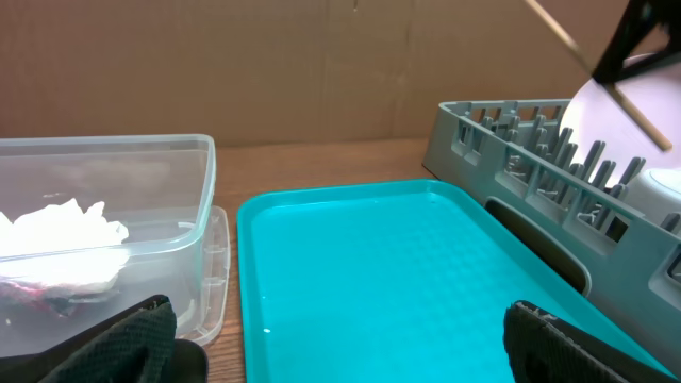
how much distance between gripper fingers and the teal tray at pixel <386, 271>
26.4 centimetres
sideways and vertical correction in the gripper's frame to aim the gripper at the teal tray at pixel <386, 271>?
right 4.6 centimetres, down 15.4 centimetres
